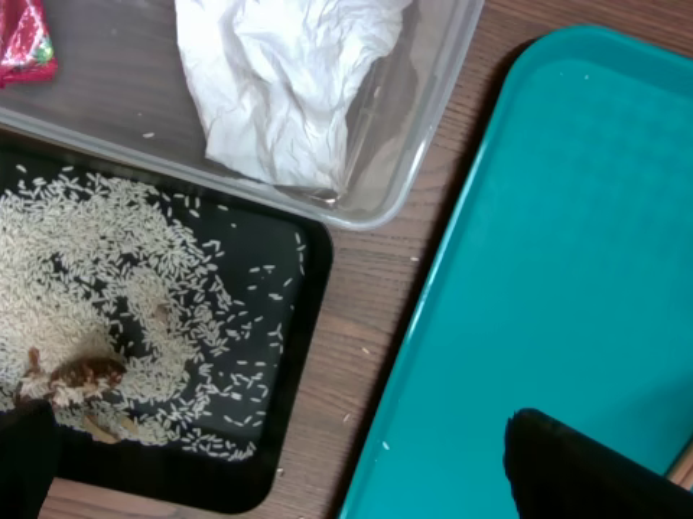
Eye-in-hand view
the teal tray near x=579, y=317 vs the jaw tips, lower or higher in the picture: higher
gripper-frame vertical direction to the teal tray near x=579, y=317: down
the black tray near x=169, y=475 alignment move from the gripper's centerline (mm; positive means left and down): [+77, +197]
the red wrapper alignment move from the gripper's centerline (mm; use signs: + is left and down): [+156, -63]
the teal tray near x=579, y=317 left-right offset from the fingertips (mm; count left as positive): -197
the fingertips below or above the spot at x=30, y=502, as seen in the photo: above
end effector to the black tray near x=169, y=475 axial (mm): 149
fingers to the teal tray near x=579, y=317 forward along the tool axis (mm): 191
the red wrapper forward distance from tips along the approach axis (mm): 214
